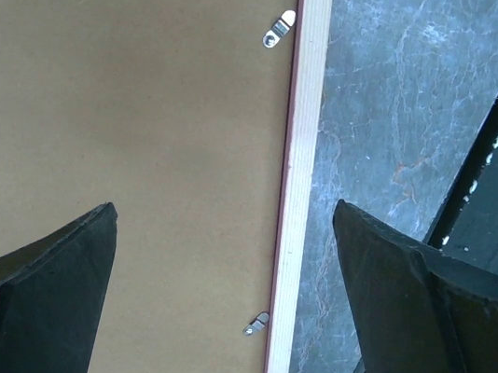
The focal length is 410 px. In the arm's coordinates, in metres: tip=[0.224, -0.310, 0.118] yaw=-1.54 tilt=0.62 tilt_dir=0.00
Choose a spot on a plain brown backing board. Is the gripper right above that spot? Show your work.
Plain brown backing board: pixel (58, 81)
Going straight down, the gripper lands at: (223, 149)
Gap right in the image ≈ -0.093 m
Gap up in the image ≈ 0.042 m
Image right, in the arm's axes = (cos(yaw), sin(yaw)) = (cos(-1.54), sin(-1.54)) = (0.031, -1.000)
Image up, in the arm's axes = (-sin(yaw), cos(yaw)) = (1.000, 0.031)
Move = gap right * image right + gap up * image up = -0.093 * (0.031, -1.000) + 0.042 * (1.000, 0.031) = (0.039, 0.094) m
Goal = tip + move = (0.224, -0.310) + (0.039, 0.094) = (0.263, -0.216) m
Length of the move = sqrt(0.039^2 + 0.094^2) = 0.102 m
Lined up (within 0.02 m)? 0.102 >= 0.02, so no
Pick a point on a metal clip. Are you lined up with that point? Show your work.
Metal clip: pixel (281, 27)
Going straight down, the gripper lands at: (223, 149)
Gap right in the image ≈ 0.032 m
Gap up in the image ≈ 0.070 m
Image right, in the arm's axes = (cos(yaw), sin(yaw)) = (cos(-1.54), sin(-1.54)) = (0.031, -1.000)
Image up, in the arm's axes = (-sin(yaw), cos(yaw)) = (1.000, 0.031)
Move = gap right * image right + gap up * image up = 0.032 * (0.031, -1.000) + 0.070 * (1.000, 0.031) = (0.071, -0.030) m
Goal = tip + move = (0.224, -0.310) + (0.071, -0.030) = (0.295, -0.340) m
Length of the move = sqrt(0.071^2 + (-0.030)^2) = 0.077 m
Lined up (within 0.02 m)? 0.077 >= 0.02, so no
